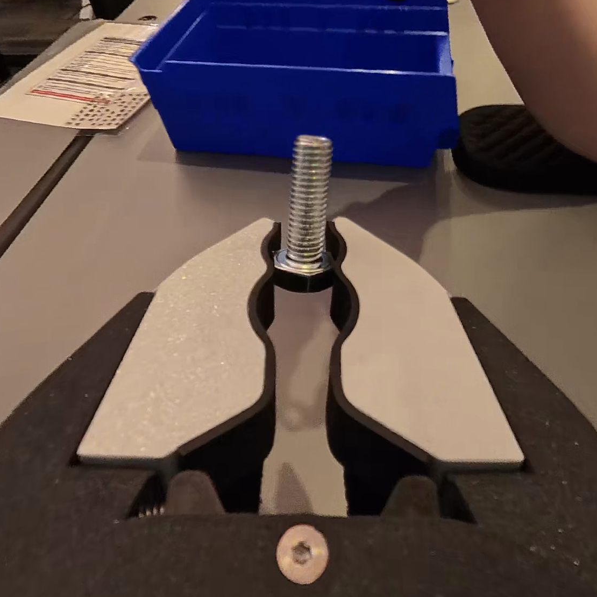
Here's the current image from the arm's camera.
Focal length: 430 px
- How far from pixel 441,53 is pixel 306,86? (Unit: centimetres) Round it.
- 19 cm.
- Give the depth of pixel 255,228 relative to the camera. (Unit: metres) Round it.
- 0.12 m.
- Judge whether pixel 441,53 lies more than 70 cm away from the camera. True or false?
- False.
